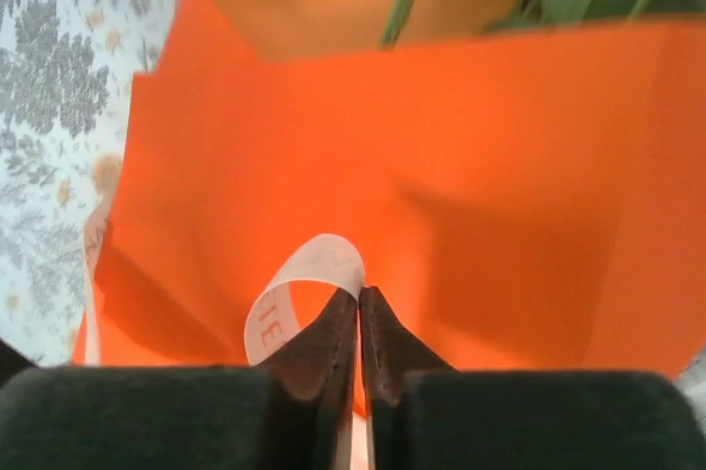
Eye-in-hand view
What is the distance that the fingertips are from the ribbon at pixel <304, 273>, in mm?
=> 18 mm
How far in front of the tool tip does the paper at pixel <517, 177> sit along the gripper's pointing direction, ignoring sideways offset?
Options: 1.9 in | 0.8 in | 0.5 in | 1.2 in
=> 1.2 in
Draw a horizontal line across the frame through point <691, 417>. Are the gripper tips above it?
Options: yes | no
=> yes
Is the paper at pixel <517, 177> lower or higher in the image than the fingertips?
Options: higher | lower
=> higher
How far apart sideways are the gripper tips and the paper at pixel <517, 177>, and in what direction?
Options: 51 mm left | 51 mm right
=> 51 mm right
